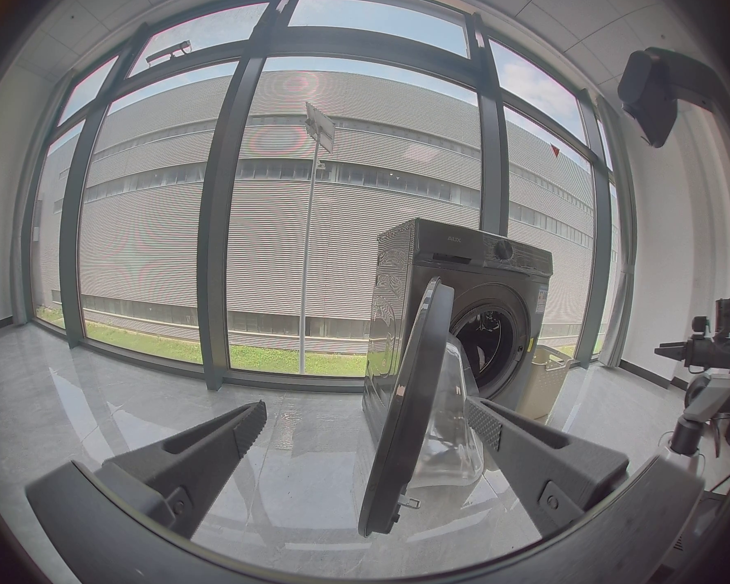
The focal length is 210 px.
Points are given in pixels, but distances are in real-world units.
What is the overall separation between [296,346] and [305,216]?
70.1 centimetres

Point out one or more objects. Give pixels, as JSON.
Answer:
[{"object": "open door", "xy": [411, 406]}]

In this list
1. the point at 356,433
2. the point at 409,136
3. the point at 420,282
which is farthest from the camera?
the point at 409,136

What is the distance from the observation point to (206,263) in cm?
84.1

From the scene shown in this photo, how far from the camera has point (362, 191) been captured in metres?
1.057

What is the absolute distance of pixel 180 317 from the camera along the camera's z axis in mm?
981

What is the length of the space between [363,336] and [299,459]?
2.242 ft

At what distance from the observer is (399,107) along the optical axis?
101.0 centimetres

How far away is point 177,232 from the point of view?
920mm

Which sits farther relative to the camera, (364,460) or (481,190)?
(481,190)

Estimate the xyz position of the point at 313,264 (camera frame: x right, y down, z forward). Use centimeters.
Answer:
(-26.5, -14.1, 107.7)

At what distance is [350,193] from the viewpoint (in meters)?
1.050

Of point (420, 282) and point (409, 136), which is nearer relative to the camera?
point (420, 282)

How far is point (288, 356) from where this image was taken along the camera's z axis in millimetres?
1122

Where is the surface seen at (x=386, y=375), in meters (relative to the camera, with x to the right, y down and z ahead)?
(0.072, 0.272, 0.663)

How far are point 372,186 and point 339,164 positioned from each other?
212mm

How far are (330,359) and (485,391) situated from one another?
0.793 metres

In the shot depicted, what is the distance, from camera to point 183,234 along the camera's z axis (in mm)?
928
